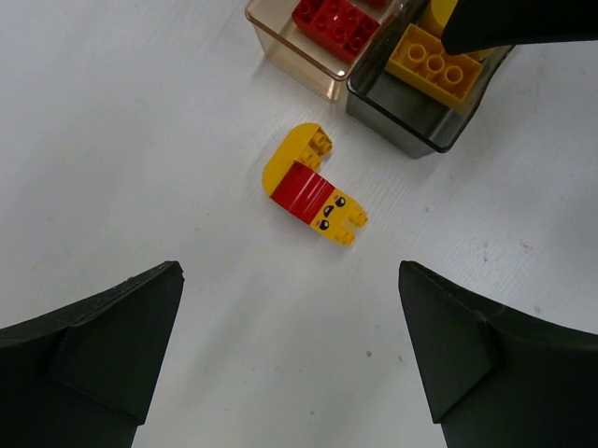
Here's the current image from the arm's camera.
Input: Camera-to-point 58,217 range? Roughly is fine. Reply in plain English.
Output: The photo places point 58,217 at a depth of 308mm.
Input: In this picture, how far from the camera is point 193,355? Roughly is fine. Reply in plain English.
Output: The camera sees point 193,355 at a depth of 310mm.
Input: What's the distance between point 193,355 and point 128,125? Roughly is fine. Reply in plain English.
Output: distance from point 193,355 to point 128,125 is roughly 201mm
